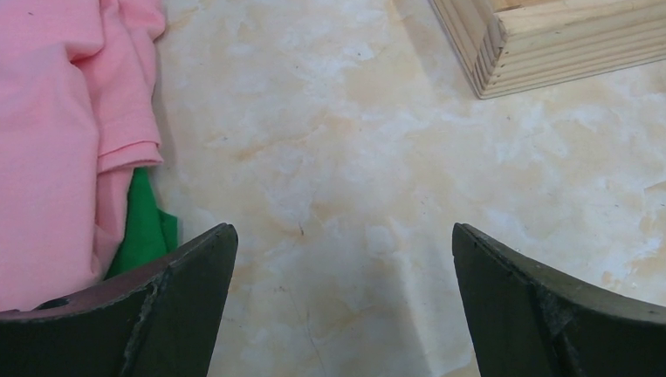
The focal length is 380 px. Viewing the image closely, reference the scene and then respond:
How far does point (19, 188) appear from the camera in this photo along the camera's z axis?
0.569 feet

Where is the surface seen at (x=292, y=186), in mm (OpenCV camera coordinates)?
(-22, -1, 211)

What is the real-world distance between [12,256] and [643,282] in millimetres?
283

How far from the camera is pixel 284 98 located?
23.8cm

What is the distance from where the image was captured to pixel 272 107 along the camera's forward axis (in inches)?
9.27

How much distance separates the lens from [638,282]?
0.174 m

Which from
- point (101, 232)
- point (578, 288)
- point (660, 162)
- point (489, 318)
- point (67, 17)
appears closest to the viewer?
point (578, 288)

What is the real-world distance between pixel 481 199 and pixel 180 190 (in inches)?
6.55

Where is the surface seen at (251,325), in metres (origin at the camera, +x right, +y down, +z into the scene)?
(-0.039, 0.065, 0.180)

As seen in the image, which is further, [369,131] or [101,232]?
[369,131]

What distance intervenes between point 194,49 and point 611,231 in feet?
0.908

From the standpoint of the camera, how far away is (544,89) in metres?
0.226

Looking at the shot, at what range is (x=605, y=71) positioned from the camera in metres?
0.226

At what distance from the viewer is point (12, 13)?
0.221 meters

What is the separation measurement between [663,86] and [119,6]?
1.133 ft

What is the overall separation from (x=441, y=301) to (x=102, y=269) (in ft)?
0.510

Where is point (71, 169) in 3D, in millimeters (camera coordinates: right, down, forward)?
(-121, -9, 176)

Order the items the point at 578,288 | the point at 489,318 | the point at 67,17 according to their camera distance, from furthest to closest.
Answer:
the point at 67,17
the point at 489,318
the point at 578,288

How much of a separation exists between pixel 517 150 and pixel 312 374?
16.0 centimetres

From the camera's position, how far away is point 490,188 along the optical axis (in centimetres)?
20.1

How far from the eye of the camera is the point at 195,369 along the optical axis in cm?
11.1

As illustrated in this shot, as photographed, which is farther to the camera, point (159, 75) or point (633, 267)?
point (159, 75)

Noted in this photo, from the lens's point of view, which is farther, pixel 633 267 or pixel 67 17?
pixel 67 17
